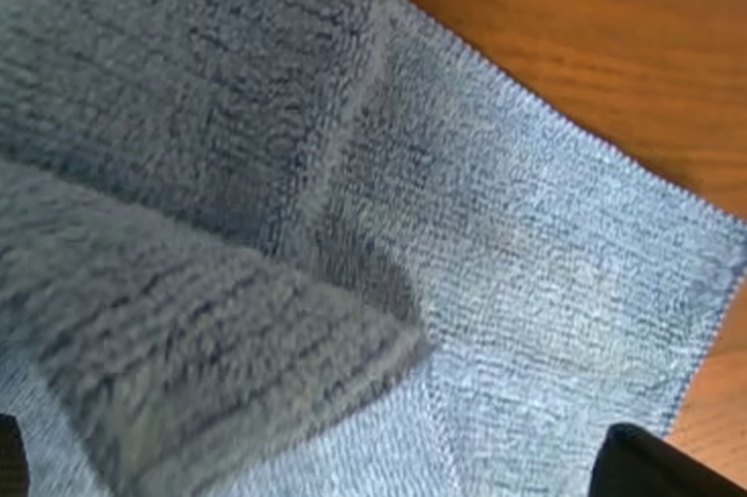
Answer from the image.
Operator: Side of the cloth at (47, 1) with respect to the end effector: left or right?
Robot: left
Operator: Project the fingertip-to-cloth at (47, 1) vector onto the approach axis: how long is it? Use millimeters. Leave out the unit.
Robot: 51
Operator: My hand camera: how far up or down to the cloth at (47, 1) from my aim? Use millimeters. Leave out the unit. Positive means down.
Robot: -56
